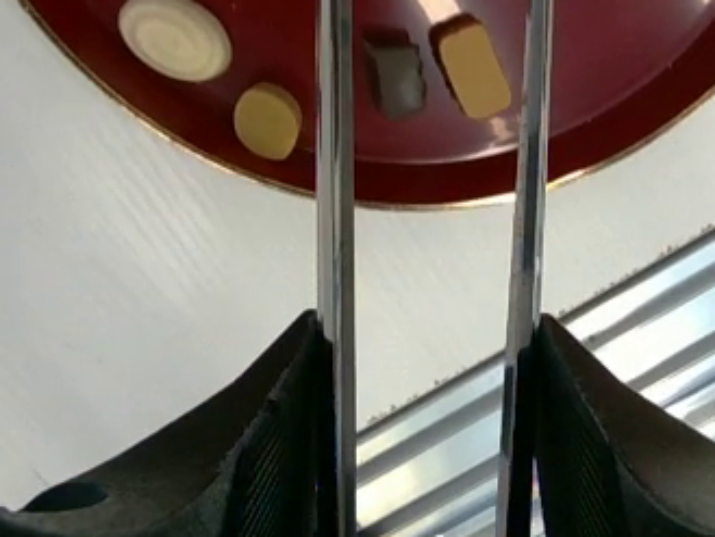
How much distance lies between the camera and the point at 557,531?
107mm

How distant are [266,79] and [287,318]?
3.84 inches

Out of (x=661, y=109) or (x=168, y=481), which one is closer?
(x=168, y=481)

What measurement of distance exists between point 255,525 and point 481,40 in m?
0.235

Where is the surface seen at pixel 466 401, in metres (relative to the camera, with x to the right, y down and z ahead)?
(0.047, 0.057, 0.368)

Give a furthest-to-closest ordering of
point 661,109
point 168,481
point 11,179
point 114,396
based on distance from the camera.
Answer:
point 114,396 → point 11,179 → point 661,109 → point 168,481

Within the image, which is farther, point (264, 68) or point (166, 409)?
point (166, 409)

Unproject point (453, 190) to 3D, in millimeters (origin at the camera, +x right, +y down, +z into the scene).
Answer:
(35, -29, 310)

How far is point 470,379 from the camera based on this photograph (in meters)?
0.364

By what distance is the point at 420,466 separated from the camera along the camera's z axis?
380 mm

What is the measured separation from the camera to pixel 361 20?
301 mm

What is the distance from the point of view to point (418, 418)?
0.371m

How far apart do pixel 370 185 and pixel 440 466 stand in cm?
14.0

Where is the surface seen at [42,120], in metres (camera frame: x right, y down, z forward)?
(-0.113, -0.054, 0.318)

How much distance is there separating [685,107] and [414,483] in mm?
200

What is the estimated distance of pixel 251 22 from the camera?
0.989 ft

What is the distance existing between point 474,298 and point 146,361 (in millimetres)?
135

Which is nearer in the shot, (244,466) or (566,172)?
(244,466)

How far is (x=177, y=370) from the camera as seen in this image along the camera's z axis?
35.9 cm

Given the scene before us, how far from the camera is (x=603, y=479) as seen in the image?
8.4 cm

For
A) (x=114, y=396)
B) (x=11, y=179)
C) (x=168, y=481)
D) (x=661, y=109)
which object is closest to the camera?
(x=168, y=481)

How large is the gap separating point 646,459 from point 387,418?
29.2 centimetres

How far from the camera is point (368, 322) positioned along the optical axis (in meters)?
0.353
